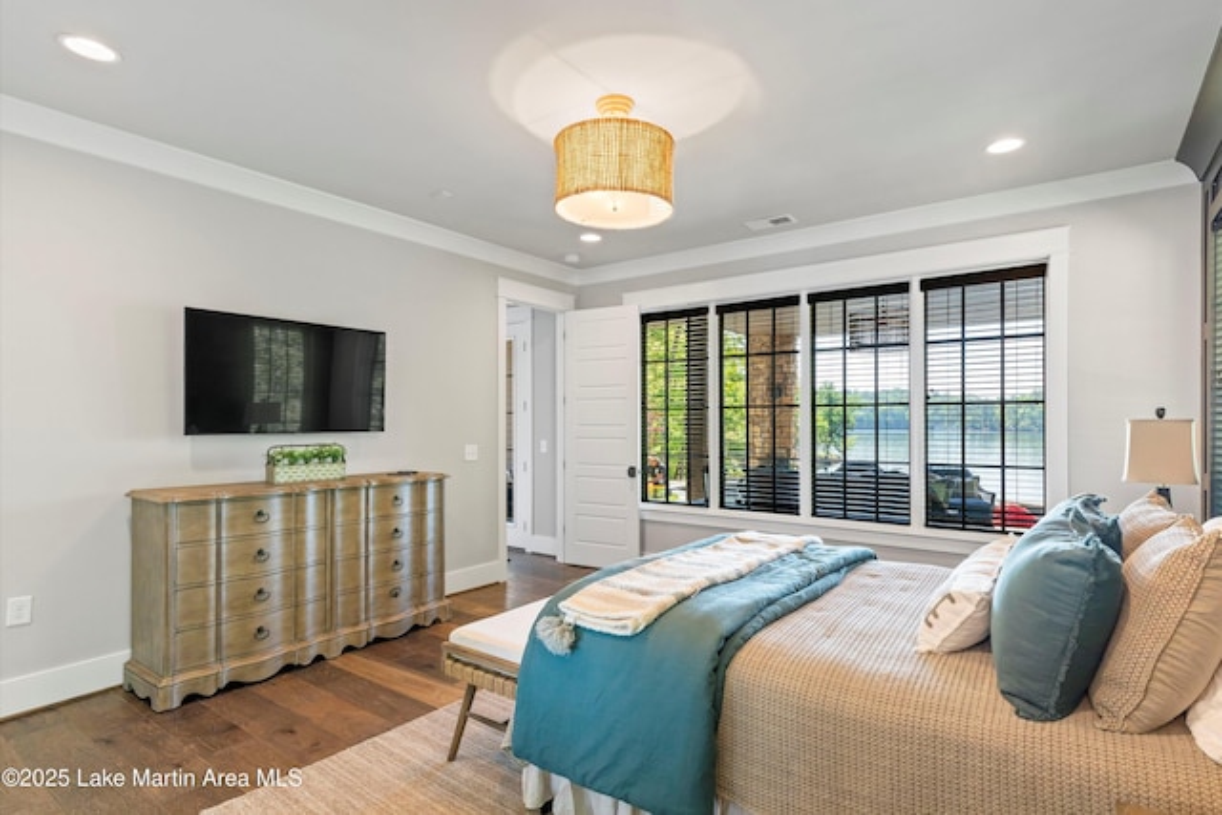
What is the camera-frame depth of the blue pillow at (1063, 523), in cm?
182.9
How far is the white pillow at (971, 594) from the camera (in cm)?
178.9
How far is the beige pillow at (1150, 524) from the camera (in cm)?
192.4
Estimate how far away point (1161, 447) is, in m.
2.852
